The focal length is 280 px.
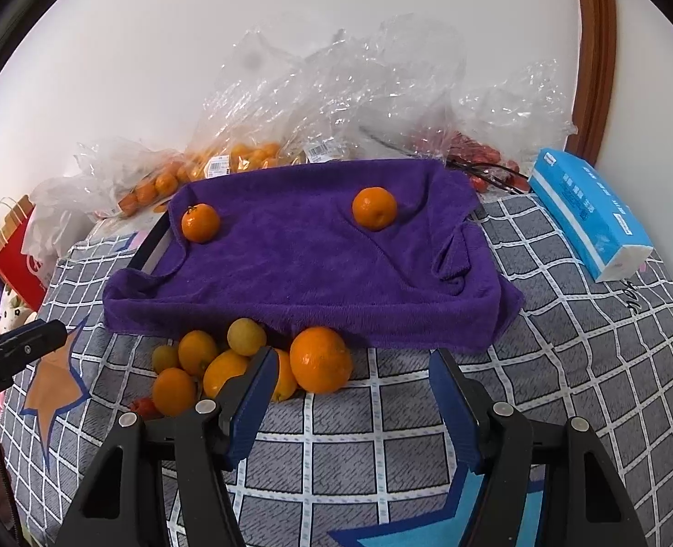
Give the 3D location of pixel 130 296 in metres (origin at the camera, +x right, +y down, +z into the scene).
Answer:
(-0.199, 0.020, 0.220)

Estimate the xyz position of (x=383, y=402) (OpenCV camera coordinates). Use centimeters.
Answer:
(2.8, 7.9, 16.0)

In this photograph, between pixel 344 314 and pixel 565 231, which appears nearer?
pixel 344 314

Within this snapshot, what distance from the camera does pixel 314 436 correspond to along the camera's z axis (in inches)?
5.93

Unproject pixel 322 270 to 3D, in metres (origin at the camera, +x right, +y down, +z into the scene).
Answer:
(-0.012, -0.003, 0.236)

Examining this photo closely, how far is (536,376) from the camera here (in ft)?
0.467

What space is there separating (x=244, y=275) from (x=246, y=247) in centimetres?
3.9

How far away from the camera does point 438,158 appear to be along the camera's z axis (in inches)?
12.01

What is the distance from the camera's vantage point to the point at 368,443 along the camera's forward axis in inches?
5.61

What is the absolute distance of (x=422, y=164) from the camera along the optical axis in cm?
28.8

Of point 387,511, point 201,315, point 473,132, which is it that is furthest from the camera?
point 473,132

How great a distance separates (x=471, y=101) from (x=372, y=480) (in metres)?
0.471

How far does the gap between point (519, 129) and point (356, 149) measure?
250mm

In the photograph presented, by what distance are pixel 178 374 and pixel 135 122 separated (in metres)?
0.525

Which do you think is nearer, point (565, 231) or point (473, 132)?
point (565, 231)

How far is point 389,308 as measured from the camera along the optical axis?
0.166 meters

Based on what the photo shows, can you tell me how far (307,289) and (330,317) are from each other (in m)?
0.059

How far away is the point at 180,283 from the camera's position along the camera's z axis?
0.249 metres

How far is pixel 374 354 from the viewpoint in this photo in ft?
0.600

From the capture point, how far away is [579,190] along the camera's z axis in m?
0.191

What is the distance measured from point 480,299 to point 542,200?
20.2cm

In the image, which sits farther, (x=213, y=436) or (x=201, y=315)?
(x=201, y=315)

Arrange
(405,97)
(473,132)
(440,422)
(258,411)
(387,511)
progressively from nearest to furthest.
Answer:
1. (258,411)
2. (387,511)
3. (440,422)
4. (405,97)
5. (473,132)
